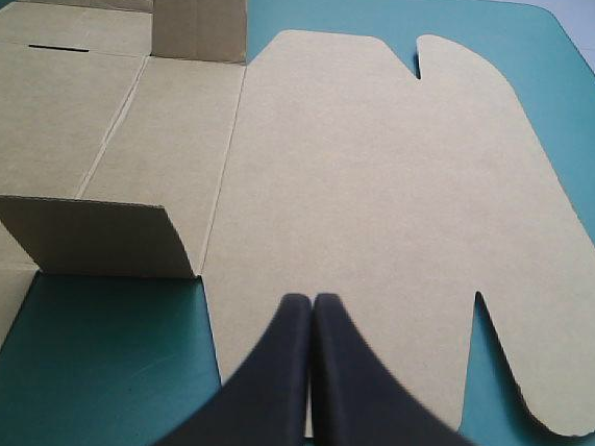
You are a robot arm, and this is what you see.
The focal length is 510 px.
| the spot at <292, 165> or the spot at <262, 357> in front | The spot at <262, 357>. |
| lens-to-rounded lid panel near <390, 208> distance | 15.6in. |
| farther from lens, the spot at <499, 365> or the spot at <187, 71> | The spot at <187, 71>. |
| depth of the spot at <77, 6> | 22.2in. |
